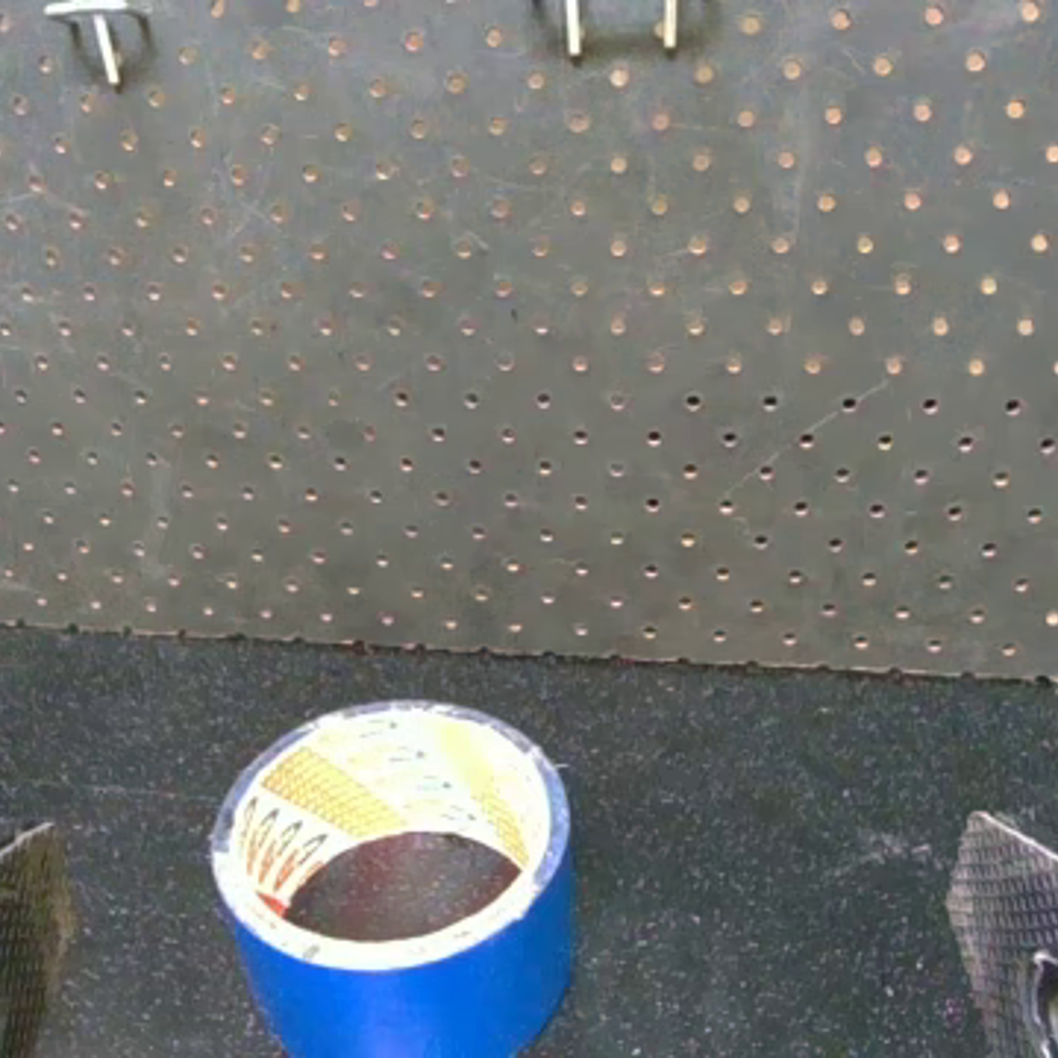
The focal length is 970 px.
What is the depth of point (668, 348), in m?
0.322
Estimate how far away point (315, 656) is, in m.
0.390
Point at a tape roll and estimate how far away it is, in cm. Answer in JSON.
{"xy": [389, 774], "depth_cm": 28.8}
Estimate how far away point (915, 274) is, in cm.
29.9
